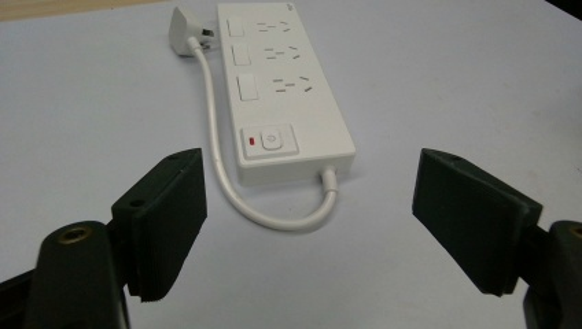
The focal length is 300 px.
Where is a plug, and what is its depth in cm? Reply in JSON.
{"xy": [187, 29], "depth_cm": 27.4}
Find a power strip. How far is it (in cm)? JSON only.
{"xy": [294, 141], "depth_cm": 21.3}
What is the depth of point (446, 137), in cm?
26.5
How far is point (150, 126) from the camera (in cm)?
24.1
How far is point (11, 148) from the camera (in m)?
0.22
